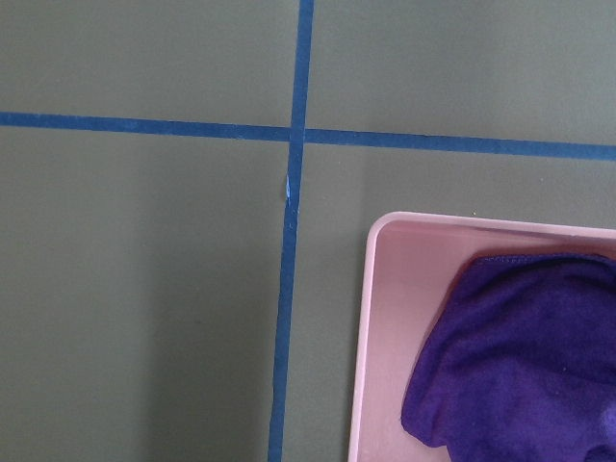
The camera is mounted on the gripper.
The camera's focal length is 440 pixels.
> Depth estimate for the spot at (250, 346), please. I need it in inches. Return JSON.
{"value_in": 12.6}
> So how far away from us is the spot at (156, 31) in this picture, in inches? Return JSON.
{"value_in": 12.4}
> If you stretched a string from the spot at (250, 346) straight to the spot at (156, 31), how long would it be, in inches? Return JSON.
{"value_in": 9.2}
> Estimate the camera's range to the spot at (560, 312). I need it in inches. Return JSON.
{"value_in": 11.1}
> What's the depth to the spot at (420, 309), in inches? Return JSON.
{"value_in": 12.2}
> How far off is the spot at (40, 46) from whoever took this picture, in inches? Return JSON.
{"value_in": 12.6}
